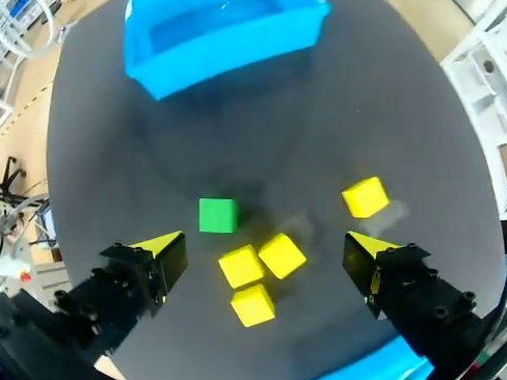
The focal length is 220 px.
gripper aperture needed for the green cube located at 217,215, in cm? 3.4 centimetres
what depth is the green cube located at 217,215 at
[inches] 7.1 inches
